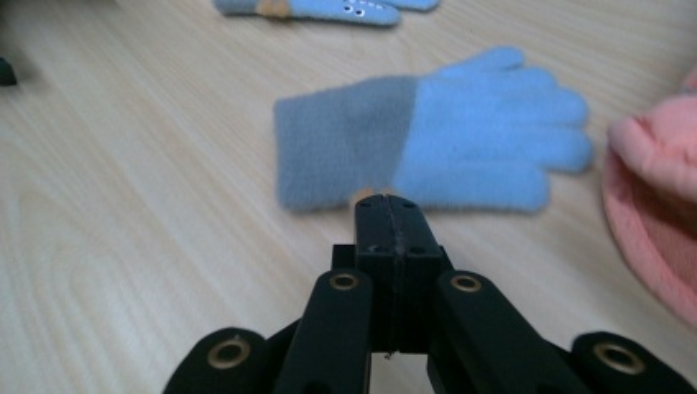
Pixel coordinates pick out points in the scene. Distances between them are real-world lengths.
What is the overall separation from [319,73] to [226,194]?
80mm

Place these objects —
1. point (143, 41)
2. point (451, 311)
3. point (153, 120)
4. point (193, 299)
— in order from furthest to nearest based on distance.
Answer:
point (143, 41) > point (153, 120) > point (193, 299) > point (451, 311)

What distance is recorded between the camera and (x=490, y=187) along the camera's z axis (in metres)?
0.143

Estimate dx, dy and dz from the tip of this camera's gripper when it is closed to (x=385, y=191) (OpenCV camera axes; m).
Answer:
(0.006, -0.009, 0.027)

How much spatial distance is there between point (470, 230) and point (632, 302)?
5.9 centimetres

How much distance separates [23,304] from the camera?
0.137m

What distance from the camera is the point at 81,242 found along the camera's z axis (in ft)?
0.486

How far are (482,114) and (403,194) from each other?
54 mm

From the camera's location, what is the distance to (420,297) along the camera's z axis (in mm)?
75

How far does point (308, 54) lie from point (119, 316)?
149mm

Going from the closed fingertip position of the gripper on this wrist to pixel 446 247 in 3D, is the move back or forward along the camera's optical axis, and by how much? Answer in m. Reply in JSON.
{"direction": "forward", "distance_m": 0.026}

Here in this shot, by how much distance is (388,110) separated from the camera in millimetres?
157

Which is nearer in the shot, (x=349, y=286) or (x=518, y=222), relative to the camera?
(x=349, y=286)

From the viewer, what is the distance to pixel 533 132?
15.3 cm

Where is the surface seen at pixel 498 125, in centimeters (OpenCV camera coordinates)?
(6.6, -3.1, 15.5)

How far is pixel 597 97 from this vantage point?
0.548 ft

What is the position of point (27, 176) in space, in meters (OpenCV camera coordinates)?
(-0.150, -0.009, 0.166)

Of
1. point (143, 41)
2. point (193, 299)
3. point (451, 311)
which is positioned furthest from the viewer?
point (143, 41)

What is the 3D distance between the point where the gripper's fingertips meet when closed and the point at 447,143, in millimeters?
60

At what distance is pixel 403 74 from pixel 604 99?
95mm

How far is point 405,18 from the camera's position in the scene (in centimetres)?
20.0

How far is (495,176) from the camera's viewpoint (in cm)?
14.4

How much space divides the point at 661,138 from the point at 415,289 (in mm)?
101

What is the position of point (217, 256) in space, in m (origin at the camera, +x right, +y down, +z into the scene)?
(-0.052, 0.024, 0.141)

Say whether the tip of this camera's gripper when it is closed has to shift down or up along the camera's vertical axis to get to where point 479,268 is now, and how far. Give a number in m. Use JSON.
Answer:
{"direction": "down", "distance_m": 0.020}

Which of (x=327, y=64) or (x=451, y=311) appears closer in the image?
(x=451, y=311)

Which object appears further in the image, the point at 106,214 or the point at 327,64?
the point at 327,64
